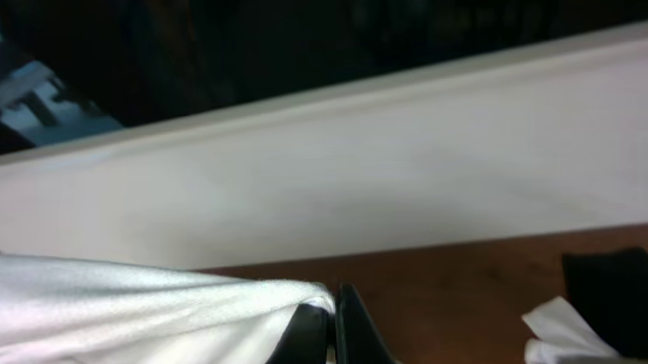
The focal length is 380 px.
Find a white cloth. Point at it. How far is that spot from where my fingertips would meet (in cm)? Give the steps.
Where the fingertips would meet: at (331, 315), depth ≈ 9.5 cm
White cloth: at (567, 336), depth ≈ 58.6 cm
Ahead = object depth - fingertip depth = 58.6 - 9.5 = 49.1 cm
Right of the fingertips ≈ 36.4 cm
Down from the fingertips ≈ 21.6 cm
Total distance = √(ahead² + right² + down²) = √(49.1² + 36.4² + 21.6²) = 64.8 cm
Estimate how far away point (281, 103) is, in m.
0.644
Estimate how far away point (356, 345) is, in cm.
6.6
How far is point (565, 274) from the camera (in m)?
0.677
